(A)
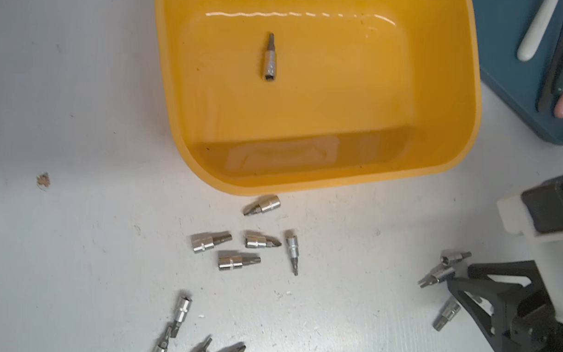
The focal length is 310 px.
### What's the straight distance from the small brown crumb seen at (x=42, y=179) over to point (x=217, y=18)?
The distance from the small brown crumb seen at (x=42, y=179) to point (x=217, y=18) is 18.9 cm.

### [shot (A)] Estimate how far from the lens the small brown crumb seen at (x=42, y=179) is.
The scene depth at the small brown crumb seen at (x=42, y=179) is 21.5 cm.

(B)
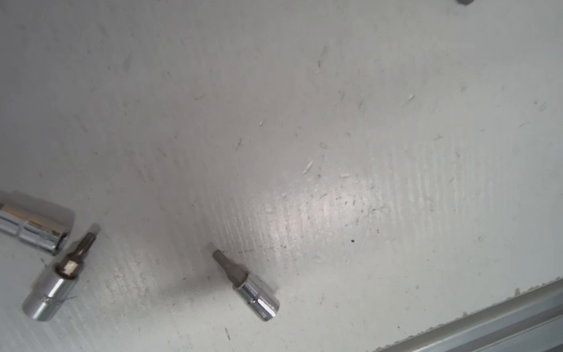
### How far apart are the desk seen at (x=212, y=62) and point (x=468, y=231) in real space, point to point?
From the desk seen at (x=212, y=62) to point (x=468, y=231) it is 14.6 cm.

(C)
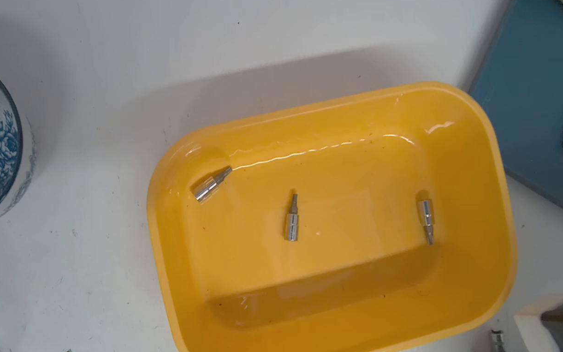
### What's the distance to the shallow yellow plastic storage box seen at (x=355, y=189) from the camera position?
The scene depth at the shallow yellow plastic storage box seen at (x=355, y=189) is 29.0 cm.

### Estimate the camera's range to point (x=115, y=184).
The range from the camera to point (x=115, y=184) is 24.2 cm.

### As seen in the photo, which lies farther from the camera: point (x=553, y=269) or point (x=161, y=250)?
As for point (x=553, y=269) and point (x=161, y=250), the farther away is point (x=553, y=269).

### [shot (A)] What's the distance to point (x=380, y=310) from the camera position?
Looking through the camera, point (x=380, y=310) is about 32.0 cm away.

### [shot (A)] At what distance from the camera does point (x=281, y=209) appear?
Measured from the camera, point (x=281, y=209) is 29.0 cm away.

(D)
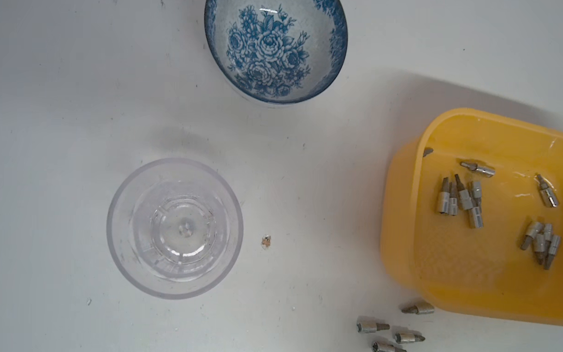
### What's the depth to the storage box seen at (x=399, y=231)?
From the viewpoint of this photo, the storage box seen at (x=399, y=231) is 28.6 cm away.

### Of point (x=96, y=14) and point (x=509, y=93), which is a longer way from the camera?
In terms of distance to the camera, between point (x=96, y=14) and point (x=509, y=93) the larger belongs to point (x=509, y=93).

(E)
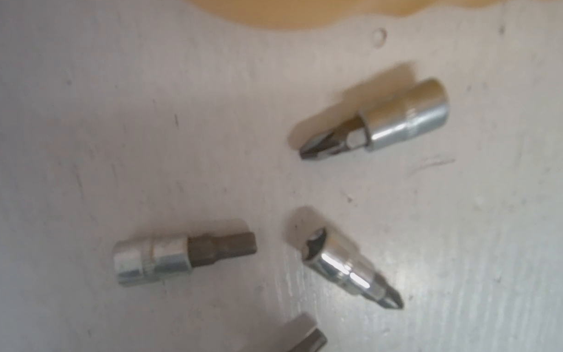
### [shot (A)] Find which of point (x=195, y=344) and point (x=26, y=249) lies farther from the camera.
Comparing how far point (x=195, y=344) and point (x=26, y=249) are from the camera, the farther is point (x=195, y=344).

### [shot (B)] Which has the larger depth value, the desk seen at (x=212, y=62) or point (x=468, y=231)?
Between the desk seen at (x=212, y=62) and point (x=468, y=231), the object deeper in the scene is point (x=468, y=231).

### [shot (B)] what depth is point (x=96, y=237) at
Judging by eye, point (x=96, y=237) is 11.3 cm from the camera.

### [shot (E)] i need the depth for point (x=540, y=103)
Measured from the camera, point (x=540, y=103) is 9.0 cm away.

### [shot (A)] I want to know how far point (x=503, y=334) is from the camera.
The camera is separated from point (x=503, y=334) by 25.9 cm.

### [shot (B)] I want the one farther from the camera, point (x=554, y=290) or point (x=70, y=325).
Seen from the camera, of point (x=554, y=290) and point (x=70, y=325) the further one is point (x=554, y=290).

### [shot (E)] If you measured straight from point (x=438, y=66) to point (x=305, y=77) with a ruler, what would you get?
Point (x=438, y=66) and point (x=305, y=77) sit about 3.2 cm from each other.

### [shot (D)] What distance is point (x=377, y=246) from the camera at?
From where the picture was taken, point (x=377, y=246) is about 32.6 cm away.

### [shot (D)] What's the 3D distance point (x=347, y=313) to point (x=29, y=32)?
Going straight from point (x=347, y=313) to point (x=29, y=32) covers 38.0 cm.

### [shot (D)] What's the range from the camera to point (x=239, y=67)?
The distance from the camera to point (x=239, y=67) is 28.9 cm.

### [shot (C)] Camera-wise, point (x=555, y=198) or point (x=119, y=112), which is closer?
Between point (x=555, y=198) and point (x=119, y=112), the one that comes first in depth is point (x=119, y=112).

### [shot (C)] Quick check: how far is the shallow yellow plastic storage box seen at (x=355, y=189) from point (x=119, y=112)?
Measured point to point, the shallow yellow plastic storage box seen at (x=355, y=189) and point (x=119, y=112) are 21.6 cm apart.

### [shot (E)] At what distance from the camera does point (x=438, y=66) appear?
Point (x=438, y=66) lies at roughly 8.2 cm from the camera.

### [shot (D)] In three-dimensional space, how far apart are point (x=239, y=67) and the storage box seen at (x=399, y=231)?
A string stretched from point (x=239, y=67) to the storage box seen at (x=399, y=231) would measure 19.7 cm.

